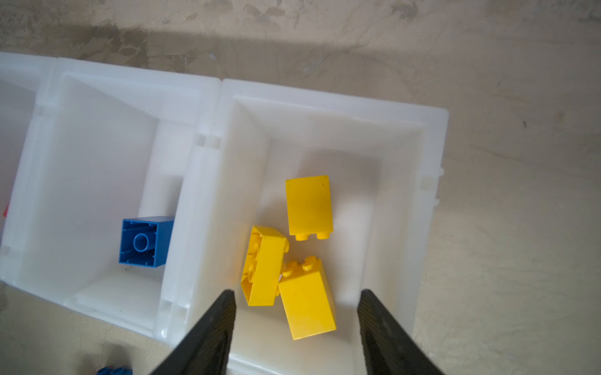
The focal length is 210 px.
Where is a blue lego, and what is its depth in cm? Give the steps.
Pixel: (147, 232)
Opposite edges: (143, 266), (148, 217)
Size in the image = √((148 - 143)² + (266 - 217)²) = 49 px
Actual size ≈ 3.6 cm
Depth = focal length × actual size / size in the image = 210 × 3.6 / 49 = 15.4 cm
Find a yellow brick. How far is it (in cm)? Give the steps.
Pixel: (307, 300)
Opposite edges: (283, 304), (330, 291)
Size in the image = √((330 - 283)² + (304 - 291)²) = 49 px
Actual size ≈ 3.5 cm
Depth = focal length × actual size / size in the image = 210 × 3.5 / 49 = 15.0 cm
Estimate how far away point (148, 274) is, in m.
0.21
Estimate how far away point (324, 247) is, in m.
0.18
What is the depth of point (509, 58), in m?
0.17
